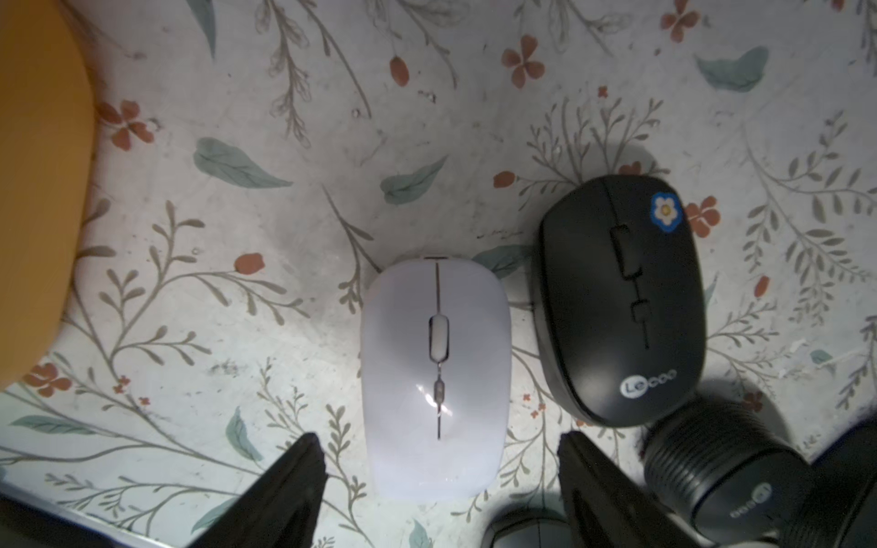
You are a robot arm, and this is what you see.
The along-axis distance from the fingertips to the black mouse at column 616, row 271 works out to 33mm.
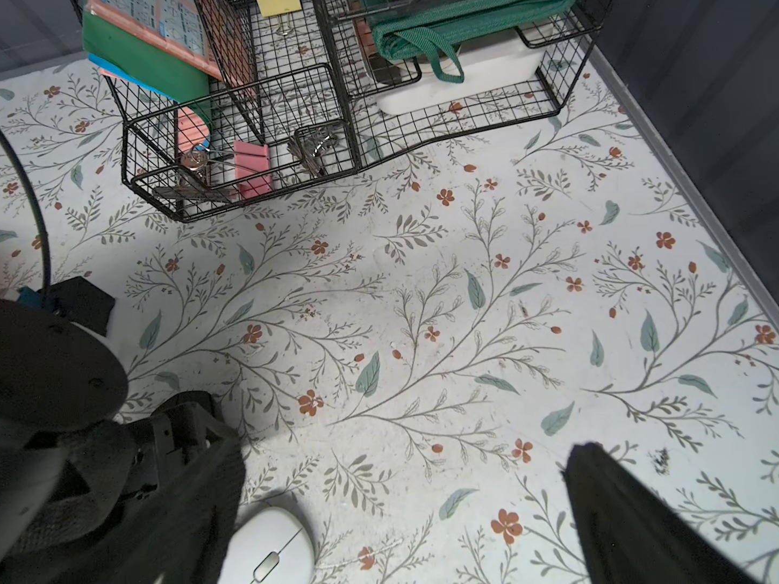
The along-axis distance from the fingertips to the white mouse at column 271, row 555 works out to 66mm.
